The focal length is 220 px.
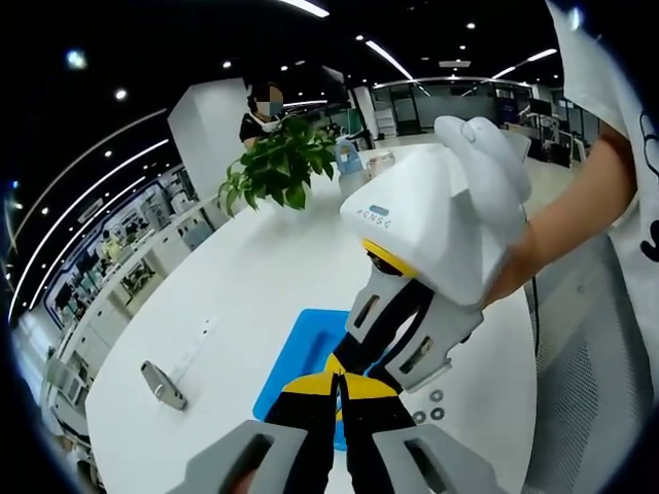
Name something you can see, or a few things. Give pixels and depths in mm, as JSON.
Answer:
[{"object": "potted plant", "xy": [276, 169], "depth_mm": 494}, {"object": "container", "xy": [297, 352], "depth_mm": 271}]

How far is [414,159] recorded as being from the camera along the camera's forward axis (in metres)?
0.078

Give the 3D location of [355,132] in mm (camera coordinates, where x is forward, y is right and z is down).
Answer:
(1617, 140, -1140)

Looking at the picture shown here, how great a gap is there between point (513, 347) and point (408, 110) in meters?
5.832

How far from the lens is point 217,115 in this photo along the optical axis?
202.6 centimetres

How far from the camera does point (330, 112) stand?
432.3 cm

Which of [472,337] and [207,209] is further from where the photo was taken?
[207,209]

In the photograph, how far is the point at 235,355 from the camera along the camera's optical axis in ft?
1.076

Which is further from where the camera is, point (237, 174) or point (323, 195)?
point (323, 195)

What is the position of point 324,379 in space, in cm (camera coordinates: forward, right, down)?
(9.9, -0.8, 5.9)

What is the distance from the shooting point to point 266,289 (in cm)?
45.3

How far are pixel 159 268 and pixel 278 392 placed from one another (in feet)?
8.839

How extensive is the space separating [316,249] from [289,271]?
0.284 ft

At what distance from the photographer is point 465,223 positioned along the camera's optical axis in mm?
69

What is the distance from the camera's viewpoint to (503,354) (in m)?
0.201

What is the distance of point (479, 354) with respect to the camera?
8.56 inches

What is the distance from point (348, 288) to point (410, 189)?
0.320 metres

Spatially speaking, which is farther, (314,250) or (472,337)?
(314,250)
